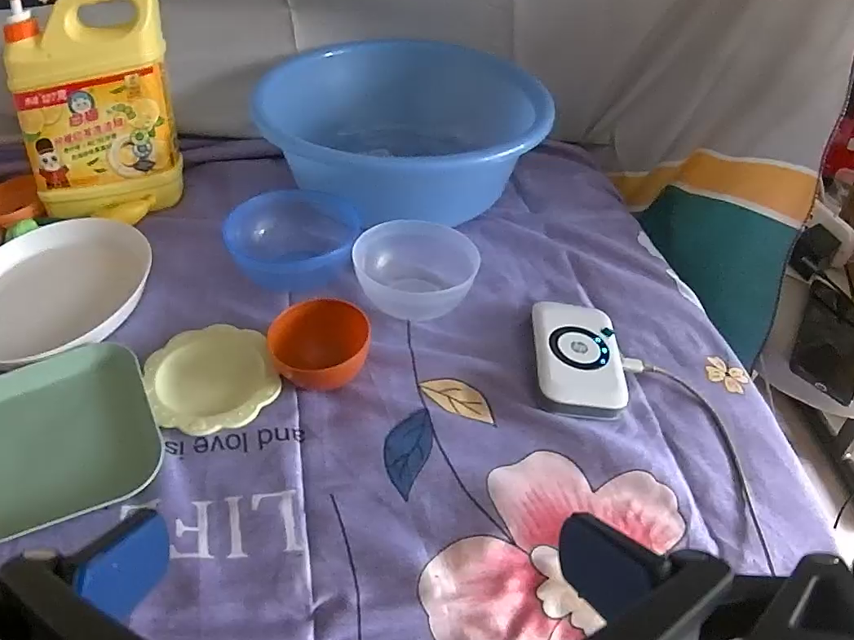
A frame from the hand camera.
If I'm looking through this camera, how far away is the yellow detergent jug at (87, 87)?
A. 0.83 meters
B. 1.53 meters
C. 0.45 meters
C
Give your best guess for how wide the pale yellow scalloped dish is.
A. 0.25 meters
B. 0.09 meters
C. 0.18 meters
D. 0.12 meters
B
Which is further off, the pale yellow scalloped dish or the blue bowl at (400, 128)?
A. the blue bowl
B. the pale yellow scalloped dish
A
